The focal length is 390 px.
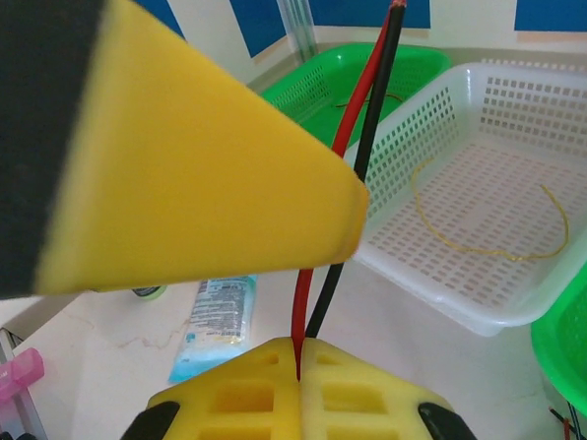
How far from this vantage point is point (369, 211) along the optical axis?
50.2 cm

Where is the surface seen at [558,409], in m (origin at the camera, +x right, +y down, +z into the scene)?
(0.220, 0.158, 0.316)

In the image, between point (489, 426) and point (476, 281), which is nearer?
point (489, 426)

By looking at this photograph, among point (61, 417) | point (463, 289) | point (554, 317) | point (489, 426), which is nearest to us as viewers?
point (554, 317)

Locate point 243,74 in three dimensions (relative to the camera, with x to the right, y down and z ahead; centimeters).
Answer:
(-9.4, -27.7, 73.5)

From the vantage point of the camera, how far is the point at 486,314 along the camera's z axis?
0.284 metres

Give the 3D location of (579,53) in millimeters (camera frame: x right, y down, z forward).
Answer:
(365, -212, 490)

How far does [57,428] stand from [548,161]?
68.3cm

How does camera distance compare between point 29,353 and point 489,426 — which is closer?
point 489,426

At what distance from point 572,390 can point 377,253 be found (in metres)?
0.167

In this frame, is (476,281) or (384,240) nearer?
(476,281)

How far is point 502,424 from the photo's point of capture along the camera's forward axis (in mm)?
320

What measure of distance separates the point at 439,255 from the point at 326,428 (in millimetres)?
424

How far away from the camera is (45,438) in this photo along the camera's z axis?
435 millimetres

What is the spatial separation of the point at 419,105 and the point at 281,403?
50.9cm

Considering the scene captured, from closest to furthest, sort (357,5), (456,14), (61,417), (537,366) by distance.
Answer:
(537,366), (61,417), (456,14), (357,5)

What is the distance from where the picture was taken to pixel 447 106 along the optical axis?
0.540 meters

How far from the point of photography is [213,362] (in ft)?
1.423

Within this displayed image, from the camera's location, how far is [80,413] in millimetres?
445

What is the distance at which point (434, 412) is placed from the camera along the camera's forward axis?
0.200 feet

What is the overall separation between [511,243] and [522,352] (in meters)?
0.127

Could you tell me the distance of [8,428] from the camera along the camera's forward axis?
1.505ft

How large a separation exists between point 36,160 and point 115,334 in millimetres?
543
